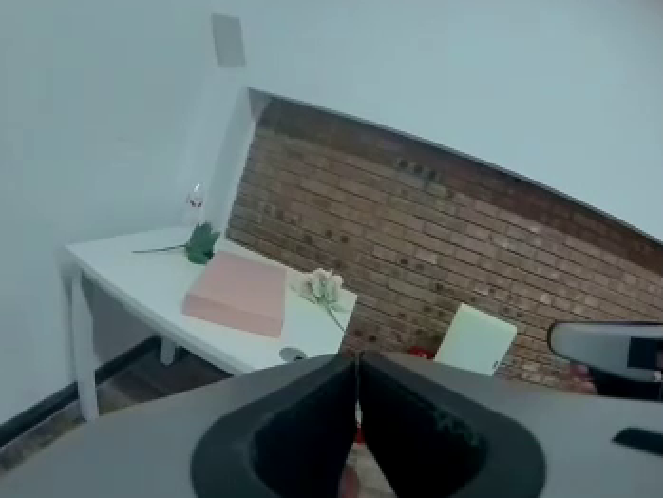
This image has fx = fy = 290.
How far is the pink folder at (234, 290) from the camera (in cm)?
74.4
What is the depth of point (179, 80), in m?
0.954
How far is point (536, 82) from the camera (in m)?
1.033
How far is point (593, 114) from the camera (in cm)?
101.4
